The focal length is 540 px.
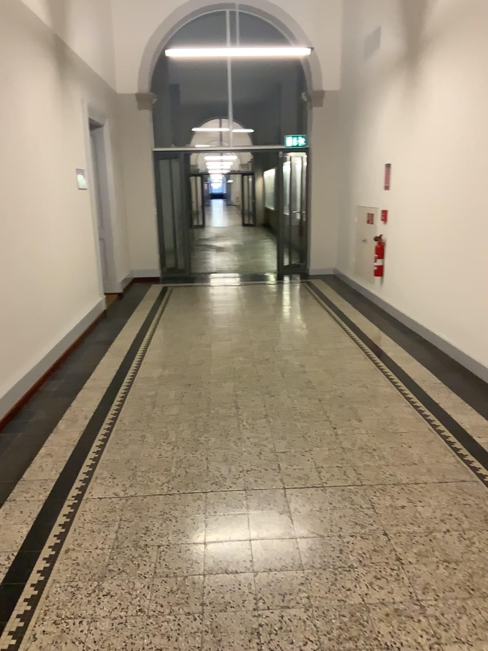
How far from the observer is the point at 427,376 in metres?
4.32

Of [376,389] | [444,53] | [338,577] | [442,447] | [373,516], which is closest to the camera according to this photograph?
[338,577]

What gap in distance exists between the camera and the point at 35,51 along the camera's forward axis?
4520mm

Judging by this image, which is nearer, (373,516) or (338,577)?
(338,577)

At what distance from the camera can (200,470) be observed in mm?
2963

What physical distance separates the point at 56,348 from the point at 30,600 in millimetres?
3061

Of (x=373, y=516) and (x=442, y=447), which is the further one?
(x=442, y=447)

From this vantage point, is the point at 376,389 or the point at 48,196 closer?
the point at 376,389

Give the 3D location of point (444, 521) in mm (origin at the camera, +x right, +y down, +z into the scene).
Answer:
(918, 923, 2465)

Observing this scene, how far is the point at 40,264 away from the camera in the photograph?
455 cm

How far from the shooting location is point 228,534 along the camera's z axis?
2406mm

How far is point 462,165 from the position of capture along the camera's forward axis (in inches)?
176

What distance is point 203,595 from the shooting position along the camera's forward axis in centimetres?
206

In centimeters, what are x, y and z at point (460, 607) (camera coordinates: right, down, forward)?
(79, 105, 197)

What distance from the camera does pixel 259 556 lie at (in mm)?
2260

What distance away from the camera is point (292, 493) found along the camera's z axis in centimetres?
272

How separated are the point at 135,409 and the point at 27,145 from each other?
2283 mm

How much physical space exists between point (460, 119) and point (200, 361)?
2.96 metres

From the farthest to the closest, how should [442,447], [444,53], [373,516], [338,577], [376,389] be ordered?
[444,53] > [376,389] > [442,447] > [373,516] > [338,577]

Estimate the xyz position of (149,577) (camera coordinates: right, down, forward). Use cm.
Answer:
(-37, 103, 215)

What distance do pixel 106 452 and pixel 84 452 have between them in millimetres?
133

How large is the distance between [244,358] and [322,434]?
5.19ft

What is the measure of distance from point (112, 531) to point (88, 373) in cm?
225
